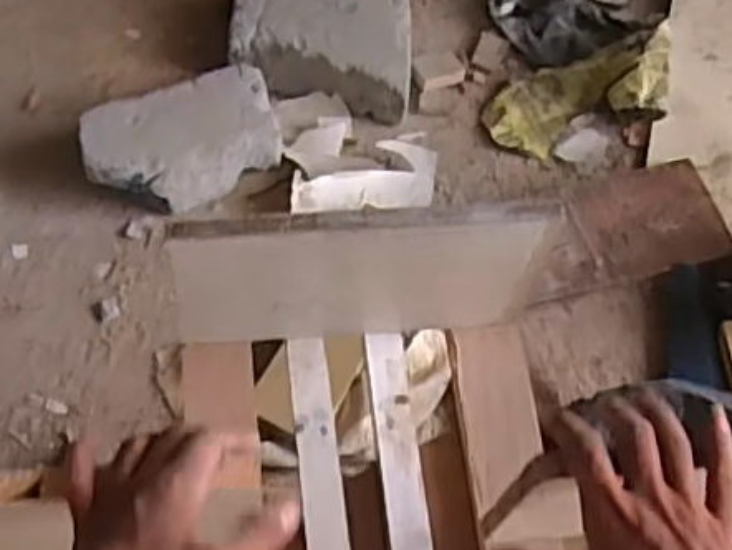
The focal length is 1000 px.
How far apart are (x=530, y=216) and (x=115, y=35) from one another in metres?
0.73

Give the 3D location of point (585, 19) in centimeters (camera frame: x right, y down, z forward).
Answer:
(25.7, -30.1, 119.0)

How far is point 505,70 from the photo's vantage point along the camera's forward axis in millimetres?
1172

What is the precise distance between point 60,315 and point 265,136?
0.919ft

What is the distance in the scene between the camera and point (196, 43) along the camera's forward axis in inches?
46.18

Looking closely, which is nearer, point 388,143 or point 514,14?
point 388,143

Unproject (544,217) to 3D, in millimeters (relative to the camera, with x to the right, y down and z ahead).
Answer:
(110, -35, 627)

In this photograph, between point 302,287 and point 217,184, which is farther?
point 217,184

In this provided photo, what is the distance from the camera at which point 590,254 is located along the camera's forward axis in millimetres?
1044

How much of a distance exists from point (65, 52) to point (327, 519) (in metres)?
0.73

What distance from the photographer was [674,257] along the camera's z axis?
1.05m

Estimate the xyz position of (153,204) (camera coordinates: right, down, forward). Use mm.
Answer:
(-224, -74, 1044)

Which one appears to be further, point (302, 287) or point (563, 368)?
point (563, 368)

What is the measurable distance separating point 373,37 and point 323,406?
519mm

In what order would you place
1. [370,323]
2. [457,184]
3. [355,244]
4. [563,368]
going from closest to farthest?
[355,244] < [370,323] < [563,368] < [457,184]

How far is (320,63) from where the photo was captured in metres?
1.09

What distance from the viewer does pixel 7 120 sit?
109.1cm

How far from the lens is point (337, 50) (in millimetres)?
1081

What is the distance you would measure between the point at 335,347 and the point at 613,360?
28.8 centimetres

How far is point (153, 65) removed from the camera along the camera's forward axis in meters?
1.16

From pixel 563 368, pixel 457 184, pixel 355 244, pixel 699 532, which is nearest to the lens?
pixel 699 532

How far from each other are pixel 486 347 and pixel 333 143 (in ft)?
1.39

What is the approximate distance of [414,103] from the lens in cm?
112.7
